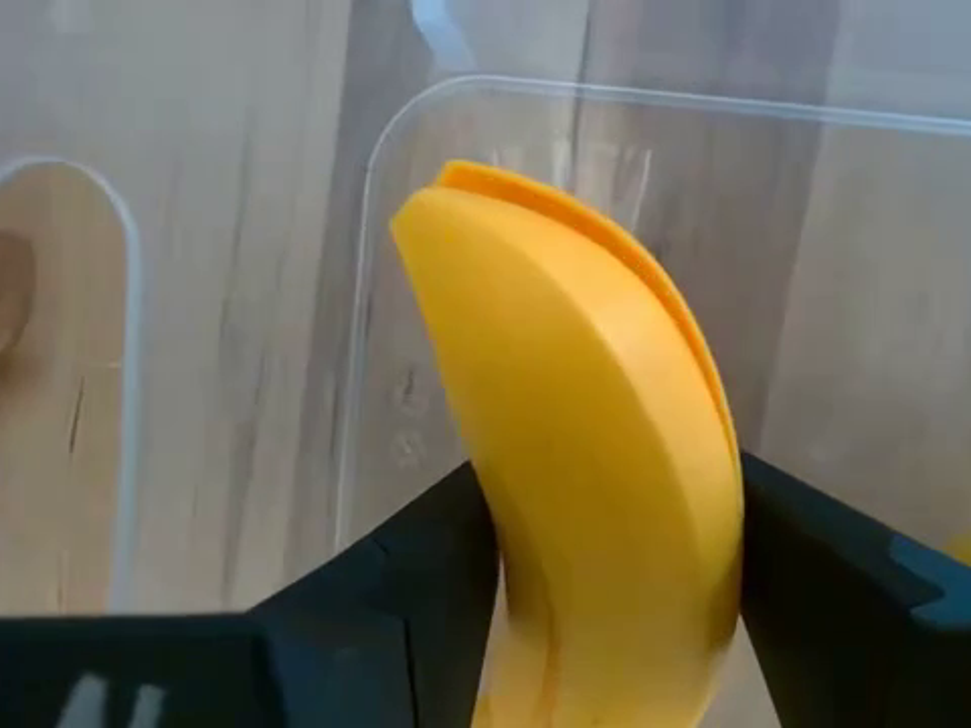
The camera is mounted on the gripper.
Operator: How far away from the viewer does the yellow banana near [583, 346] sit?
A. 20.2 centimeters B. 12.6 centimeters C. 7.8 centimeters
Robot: C
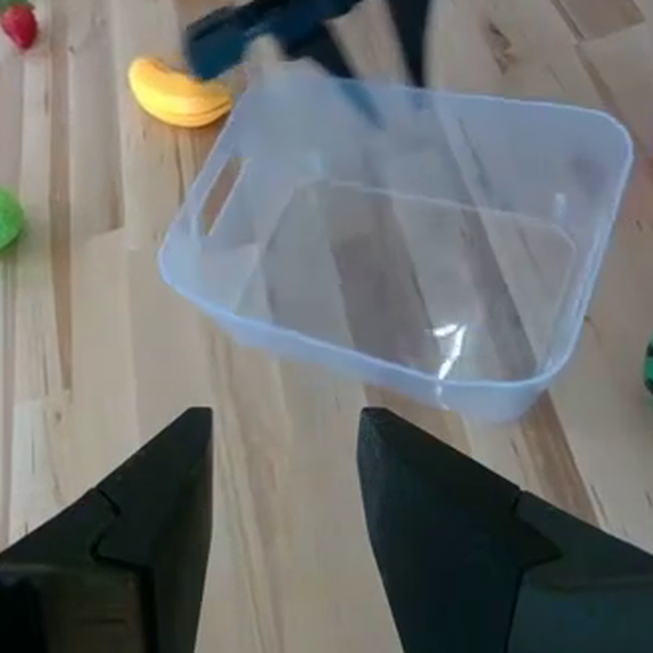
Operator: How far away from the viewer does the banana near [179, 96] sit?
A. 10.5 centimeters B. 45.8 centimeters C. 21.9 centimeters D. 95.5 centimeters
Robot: B
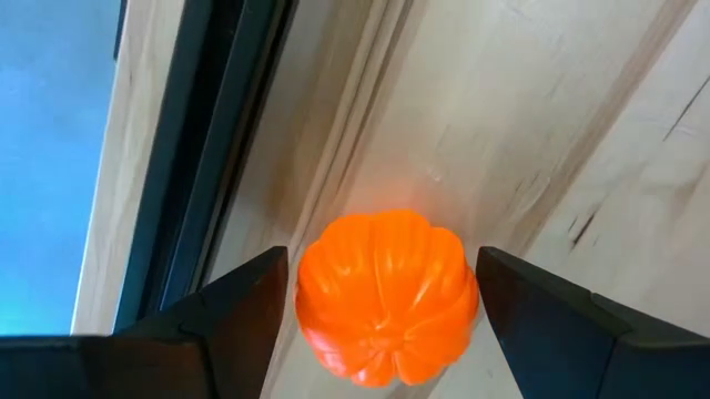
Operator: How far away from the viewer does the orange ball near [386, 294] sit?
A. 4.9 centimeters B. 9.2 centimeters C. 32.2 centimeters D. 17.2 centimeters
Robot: B
